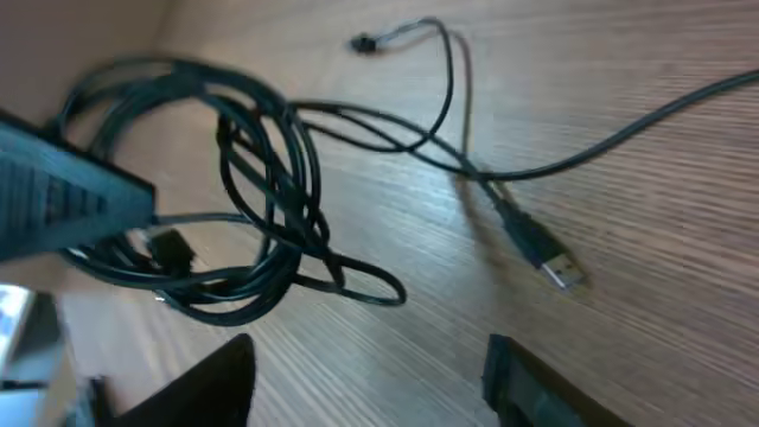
(1) Sideways, where's the silver USB plug at (555, 263) compared to the fingertips, in mm? Tell me briefly.
Solution: Around 81 mm right.
(2) How far should the end effector advance along its axis to be level with the silver USB plug at (555, 263), in mm? Tell me briefly.
Solution: Roughly 78 mm ahead of the tips.
